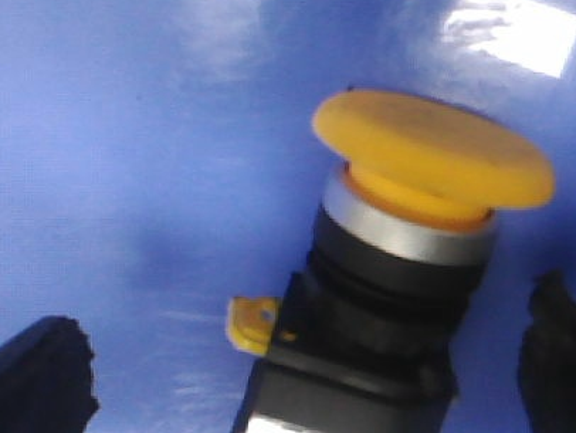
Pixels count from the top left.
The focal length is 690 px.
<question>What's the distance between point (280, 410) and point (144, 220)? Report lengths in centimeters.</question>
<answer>4.9 cm</answer>
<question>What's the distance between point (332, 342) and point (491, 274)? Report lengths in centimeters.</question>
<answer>4.0 cm</answer>
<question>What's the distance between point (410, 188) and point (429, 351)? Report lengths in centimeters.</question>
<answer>2.8 cm</answer>
